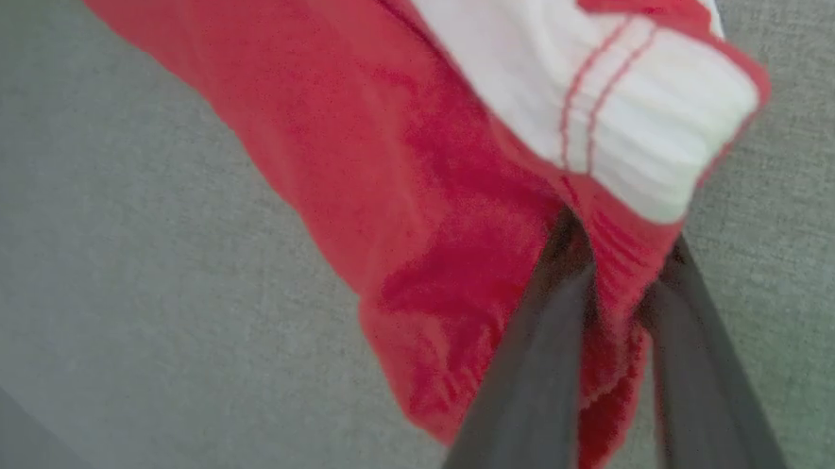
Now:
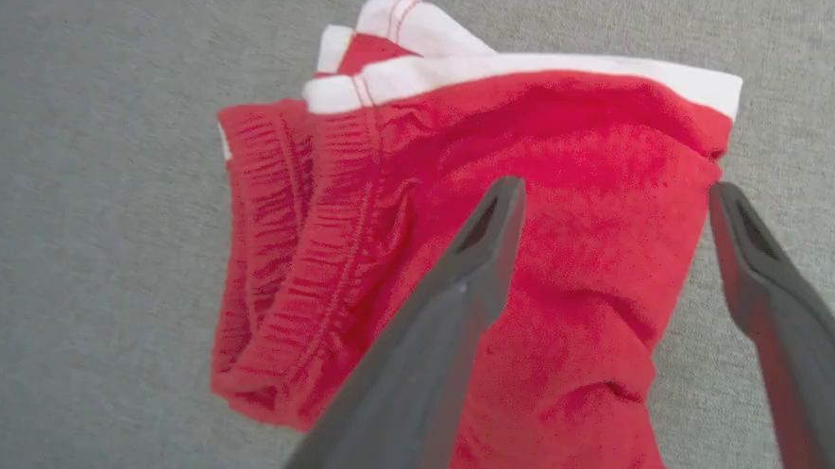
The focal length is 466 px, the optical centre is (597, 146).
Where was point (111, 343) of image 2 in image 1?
[191, 437]
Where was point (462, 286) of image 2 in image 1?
moved
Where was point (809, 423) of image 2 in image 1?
on the gripper
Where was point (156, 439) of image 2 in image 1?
out of view
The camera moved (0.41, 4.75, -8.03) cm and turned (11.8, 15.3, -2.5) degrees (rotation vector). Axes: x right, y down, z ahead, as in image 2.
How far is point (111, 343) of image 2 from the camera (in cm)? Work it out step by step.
In image 1: (191, 437)
Lens distortion: too large to triangulate
Depth by eye ≈ 17.2 cm
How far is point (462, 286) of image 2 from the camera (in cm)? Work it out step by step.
In image 1: it moved, so can't triangulate
Depth by eye ≈ 7.5 cm
